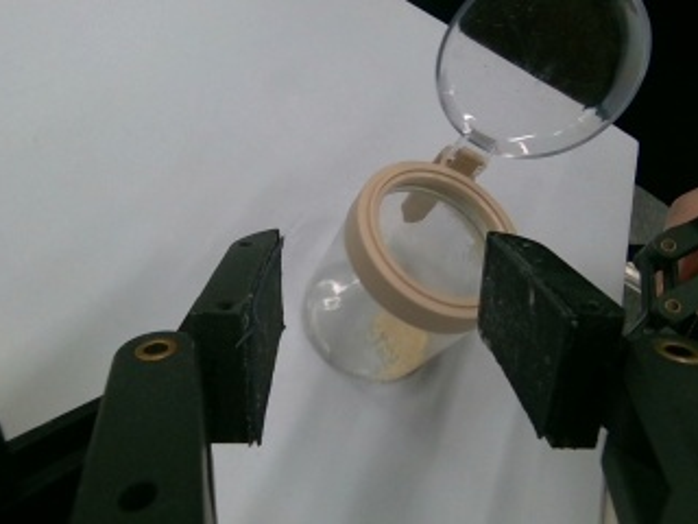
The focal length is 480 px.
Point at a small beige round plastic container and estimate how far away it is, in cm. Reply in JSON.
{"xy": [391, 295], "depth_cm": 18.7}
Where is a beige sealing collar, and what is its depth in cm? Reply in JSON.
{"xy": [439, 313], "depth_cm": 18.4}
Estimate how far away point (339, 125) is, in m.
0.352
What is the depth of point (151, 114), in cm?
30.4
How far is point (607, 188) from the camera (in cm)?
41.6
